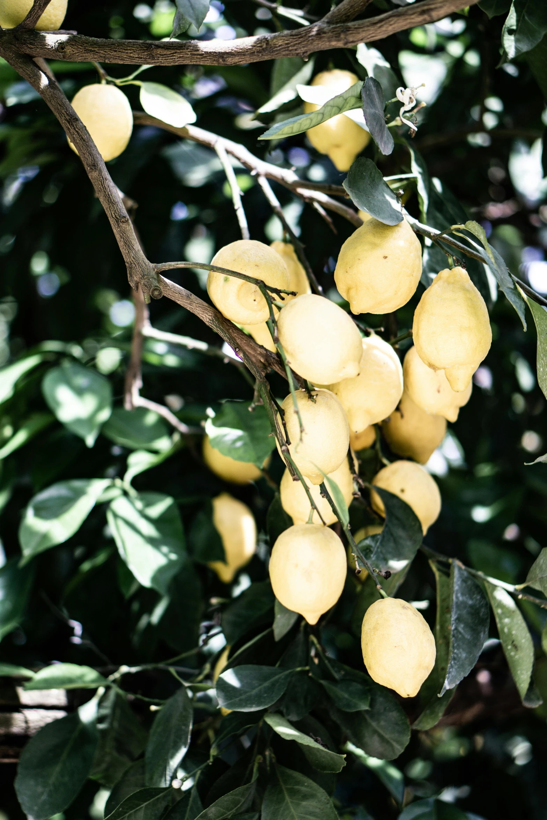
The real width of the glossy leaf at (58, 513) is roughly 50 millimeters.
To grasp the unripe lemon at (452, 326), the gripper must open about 53 millimeters.
Lengthwise, the green leaf at (465, 626) comes in at around 90 millimeters.
From one end to the other, the glossy leaf at (58, 513) is roughly 105 millimeters.
The range from the camera to the green leaf at (465, 626) is 789 millimeters.
The longest side of the unripe lemon at (452, 326) is approximately 85 millimeters.
